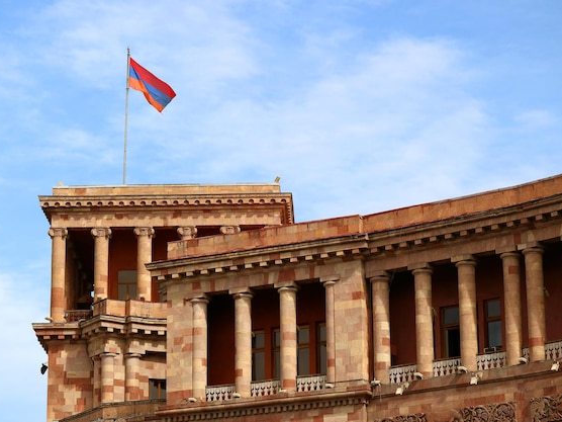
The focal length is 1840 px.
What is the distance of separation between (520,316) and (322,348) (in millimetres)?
10101

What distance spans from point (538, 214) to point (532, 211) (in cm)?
34

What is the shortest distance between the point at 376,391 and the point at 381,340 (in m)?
2.11

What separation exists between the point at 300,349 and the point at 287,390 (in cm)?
286

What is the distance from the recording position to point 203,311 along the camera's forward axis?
79045mm

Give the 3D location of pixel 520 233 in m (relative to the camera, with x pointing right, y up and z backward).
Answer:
(9.28, -0.86, -71.30)

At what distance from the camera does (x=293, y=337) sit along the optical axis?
251 ft

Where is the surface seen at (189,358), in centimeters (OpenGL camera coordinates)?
(-392, -632, -7860)

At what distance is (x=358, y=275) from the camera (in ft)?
248

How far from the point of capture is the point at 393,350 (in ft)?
248

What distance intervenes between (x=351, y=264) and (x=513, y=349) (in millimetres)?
8670

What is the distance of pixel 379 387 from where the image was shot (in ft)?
242

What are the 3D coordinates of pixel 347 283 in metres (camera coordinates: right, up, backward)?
(2.73, -3.00, -75.64)

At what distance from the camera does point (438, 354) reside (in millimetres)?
74036

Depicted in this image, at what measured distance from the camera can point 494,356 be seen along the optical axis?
71422mm

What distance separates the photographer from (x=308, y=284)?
256 feet

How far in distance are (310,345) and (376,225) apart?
607 centimetres

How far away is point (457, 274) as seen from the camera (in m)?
74.3
